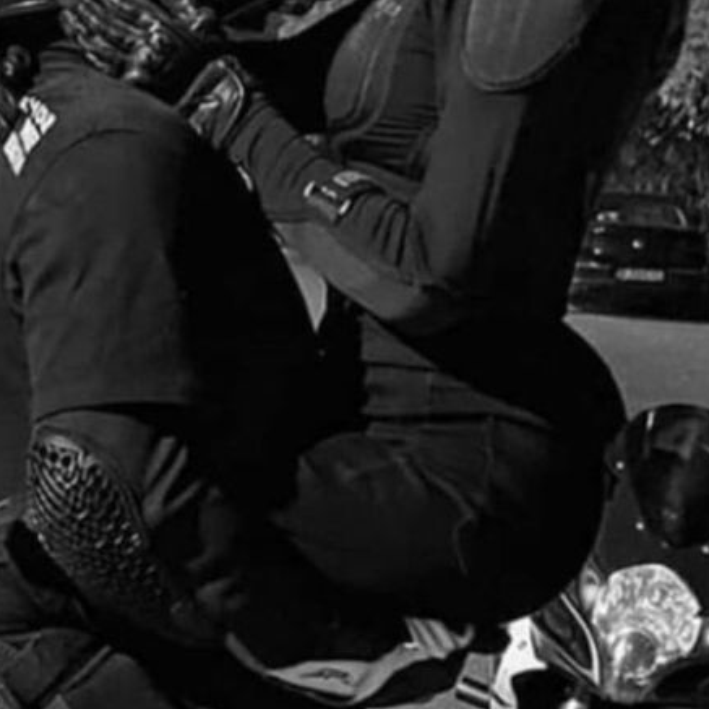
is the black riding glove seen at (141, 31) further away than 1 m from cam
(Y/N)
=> Y
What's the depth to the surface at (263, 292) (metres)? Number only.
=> 2.78
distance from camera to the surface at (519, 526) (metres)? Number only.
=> 2.77
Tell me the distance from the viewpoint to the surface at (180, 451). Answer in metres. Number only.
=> 2.71
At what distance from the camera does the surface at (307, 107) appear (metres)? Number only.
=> 2.87
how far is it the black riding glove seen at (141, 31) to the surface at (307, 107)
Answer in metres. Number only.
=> 0.20
